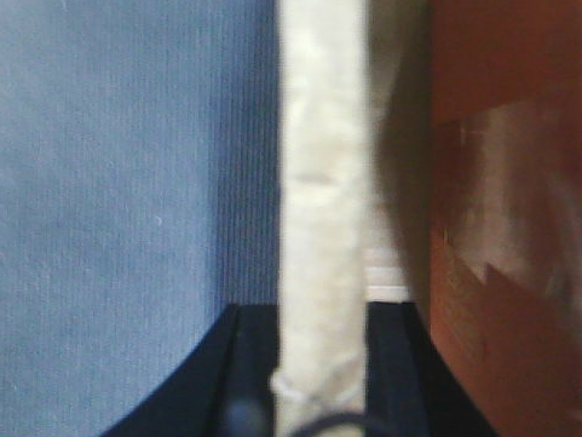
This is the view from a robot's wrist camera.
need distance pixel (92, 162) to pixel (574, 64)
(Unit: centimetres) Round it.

20 centimetres or so.

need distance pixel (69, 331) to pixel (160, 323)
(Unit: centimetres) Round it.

4 centimetres or so.

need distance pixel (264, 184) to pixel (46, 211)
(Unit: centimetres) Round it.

9 centimetres or so.

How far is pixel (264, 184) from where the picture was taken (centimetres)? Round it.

25 centimetres, roughly.

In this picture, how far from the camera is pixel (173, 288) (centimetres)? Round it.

Its depth is about 25 centimetres.

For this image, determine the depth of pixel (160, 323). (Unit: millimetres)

Roughly 256 millimetres from the viewpoint.

